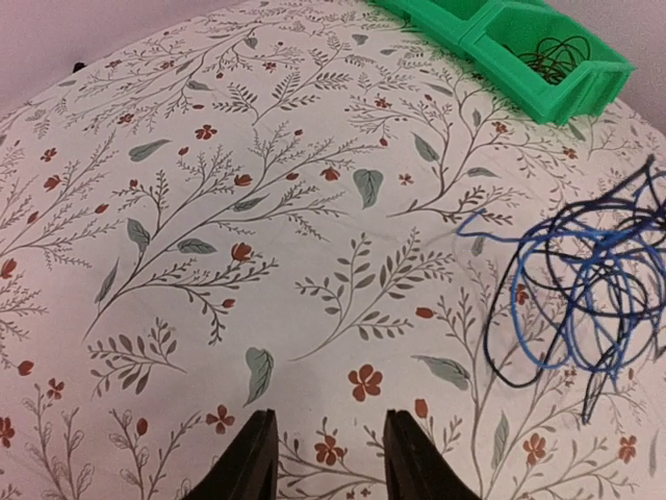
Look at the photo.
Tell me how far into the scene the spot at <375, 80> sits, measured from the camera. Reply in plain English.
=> Close to 29.5 centimetres.
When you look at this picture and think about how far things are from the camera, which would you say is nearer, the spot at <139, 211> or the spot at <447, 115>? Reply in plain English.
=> Pretty sure it's the spot at <139, 211>.
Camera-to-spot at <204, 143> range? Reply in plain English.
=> It's roughly 23.4 centimetres from the lens.
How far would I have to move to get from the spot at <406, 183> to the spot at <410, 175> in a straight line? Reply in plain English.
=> Roughly 0.9 centimetres in a straight line.
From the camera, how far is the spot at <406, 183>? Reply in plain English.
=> I'd estimate 22.5 centimetres.
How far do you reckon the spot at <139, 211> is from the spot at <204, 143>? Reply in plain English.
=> ~6.9 centimetres
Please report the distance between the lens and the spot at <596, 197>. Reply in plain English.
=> It's roughly 24.0 centimetres from the lens.
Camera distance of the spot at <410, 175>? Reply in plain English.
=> 22.9 centimetres.
